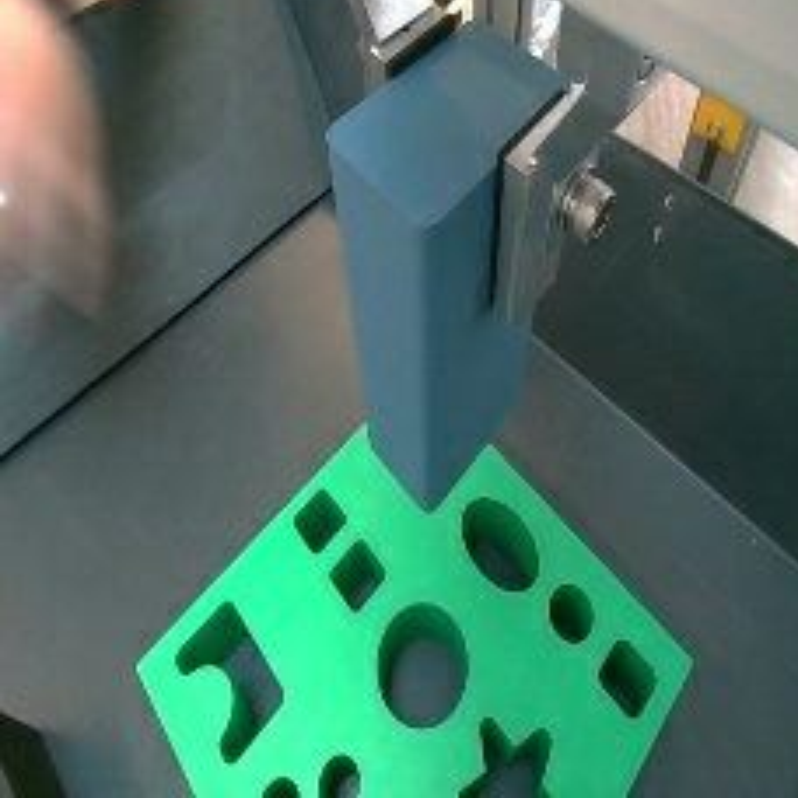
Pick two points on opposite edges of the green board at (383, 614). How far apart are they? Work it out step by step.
Physical span ~ 27.6 cm
Opposite edges: (187, 614), (649, 614)
Span in the image = 649 - 187 = 462 px
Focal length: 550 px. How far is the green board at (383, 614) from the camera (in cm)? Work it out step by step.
Distance = focal length * physical span / span in the image = 550 * 27.6 / 462 = 32.9 cm
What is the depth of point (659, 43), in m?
0.072
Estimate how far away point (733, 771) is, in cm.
32.7
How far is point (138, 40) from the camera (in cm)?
49.0
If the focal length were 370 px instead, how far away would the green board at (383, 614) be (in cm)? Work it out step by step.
Distance = focal length * physical span / span in the image = 370 * 27.6 / 462 = 22.1 cm
